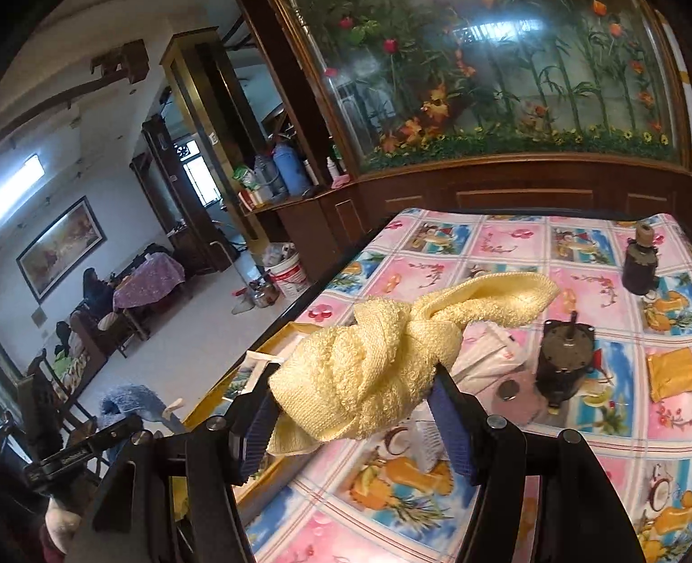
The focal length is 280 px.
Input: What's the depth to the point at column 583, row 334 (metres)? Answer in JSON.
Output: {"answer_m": 0.194}
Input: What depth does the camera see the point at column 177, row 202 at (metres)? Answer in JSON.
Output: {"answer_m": 3.154}
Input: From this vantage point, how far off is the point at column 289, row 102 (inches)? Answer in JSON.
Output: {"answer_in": 55.0}
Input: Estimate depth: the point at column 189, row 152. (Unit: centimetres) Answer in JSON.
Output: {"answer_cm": 427.3}
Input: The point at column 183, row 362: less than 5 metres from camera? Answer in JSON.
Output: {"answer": true}
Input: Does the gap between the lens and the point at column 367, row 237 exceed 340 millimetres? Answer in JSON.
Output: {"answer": true}
